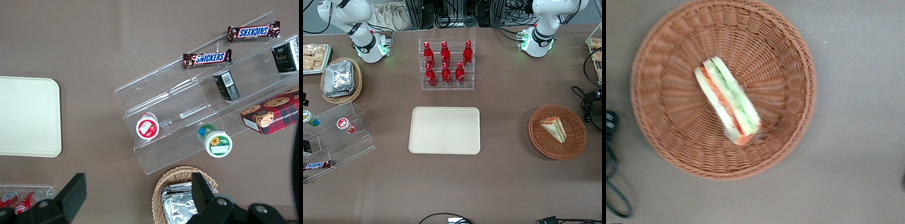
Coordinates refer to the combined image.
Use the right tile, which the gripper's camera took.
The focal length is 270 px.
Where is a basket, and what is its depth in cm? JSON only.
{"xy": [675, 55], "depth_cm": 44.7}
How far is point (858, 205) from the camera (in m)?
0.560
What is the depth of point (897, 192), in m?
0.550
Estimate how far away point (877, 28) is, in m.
0.447
